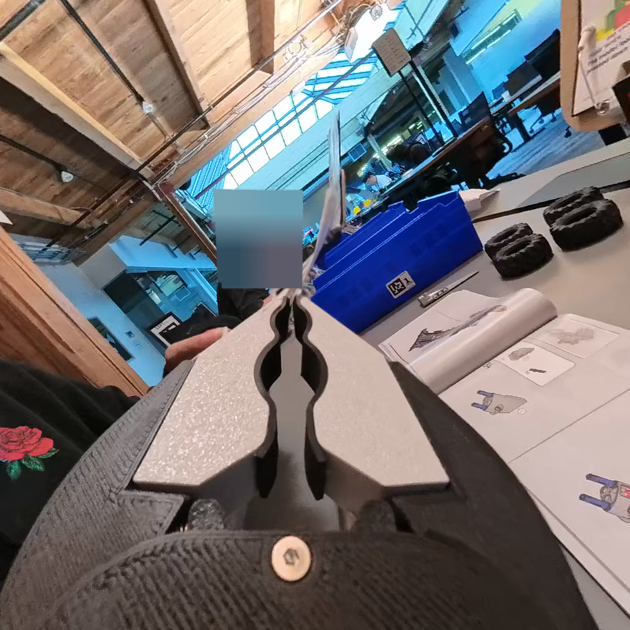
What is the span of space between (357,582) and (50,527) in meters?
0.05

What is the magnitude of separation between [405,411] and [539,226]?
517 millimetres

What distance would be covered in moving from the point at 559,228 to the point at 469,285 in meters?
0.12

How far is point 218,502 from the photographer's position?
0.06m

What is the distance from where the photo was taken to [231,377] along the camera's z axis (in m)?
0.09

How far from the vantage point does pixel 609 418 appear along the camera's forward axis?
0.19 m

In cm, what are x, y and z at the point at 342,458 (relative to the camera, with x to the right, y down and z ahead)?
(0.5, 3.0, 6.8)

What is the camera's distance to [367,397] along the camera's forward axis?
0.08 meters

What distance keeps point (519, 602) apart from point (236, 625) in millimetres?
38

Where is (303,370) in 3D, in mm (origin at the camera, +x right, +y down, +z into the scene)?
(-4, 19, 109)

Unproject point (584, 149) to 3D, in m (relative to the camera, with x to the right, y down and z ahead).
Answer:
(2.447, -1.499, 3.305)

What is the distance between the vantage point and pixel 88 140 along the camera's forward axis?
3.74 metres

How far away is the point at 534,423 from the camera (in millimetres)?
218

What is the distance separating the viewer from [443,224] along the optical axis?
0.53m

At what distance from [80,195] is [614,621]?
18.826 feet

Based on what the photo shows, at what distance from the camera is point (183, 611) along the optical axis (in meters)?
0.04

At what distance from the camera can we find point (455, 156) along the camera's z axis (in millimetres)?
3587
